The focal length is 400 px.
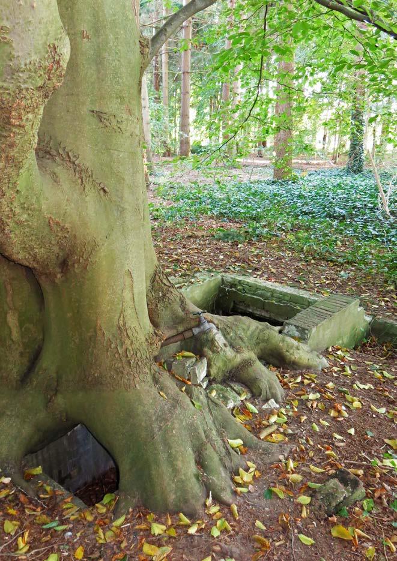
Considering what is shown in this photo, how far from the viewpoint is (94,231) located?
228 cm

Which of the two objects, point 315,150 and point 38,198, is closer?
point 38,198

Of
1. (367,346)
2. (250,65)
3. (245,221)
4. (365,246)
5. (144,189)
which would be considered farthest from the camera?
(245,221)

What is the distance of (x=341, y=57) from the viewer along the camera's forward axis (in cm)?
598

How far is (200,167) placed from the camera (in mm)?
6668

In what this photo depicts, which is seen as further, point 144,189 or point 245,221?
point 245,221

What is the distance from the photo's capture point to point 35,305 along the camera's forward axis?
2.72 metres

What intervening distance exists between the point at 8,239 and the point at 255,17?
5.94 metres

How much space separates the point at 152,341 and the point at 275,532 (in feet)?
4.51

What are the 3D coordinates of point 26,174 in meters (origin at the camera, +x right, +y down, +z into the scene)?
(-0.76, -0.46, 1.75)

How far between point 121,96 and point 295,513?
8.54 ft

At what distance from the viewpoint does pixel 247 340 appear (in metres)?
3.79

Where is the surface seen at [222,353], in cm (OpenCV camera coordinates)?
(21, 63, 341)

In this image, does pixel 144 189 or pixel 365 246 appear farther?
pixel 365 246

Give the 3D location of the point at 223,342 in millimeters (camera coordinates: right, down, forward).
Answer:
(212, 539, 3438)

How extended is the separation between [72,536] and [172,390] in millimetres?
991

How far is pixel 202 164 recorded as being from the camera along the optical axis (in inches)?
246

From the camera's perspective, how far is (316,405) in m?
3.33

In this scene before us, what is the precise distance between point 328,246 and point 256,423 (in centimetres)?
537

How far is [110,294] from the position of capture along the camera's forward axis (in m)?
2.44

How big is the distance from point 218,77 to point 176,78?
24291 mm

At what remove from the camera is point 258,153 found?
1170 inches

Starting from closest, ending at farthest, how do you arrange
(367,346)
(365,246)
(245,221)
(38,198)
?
(38,198), (367,346), (365,246), (245,221)
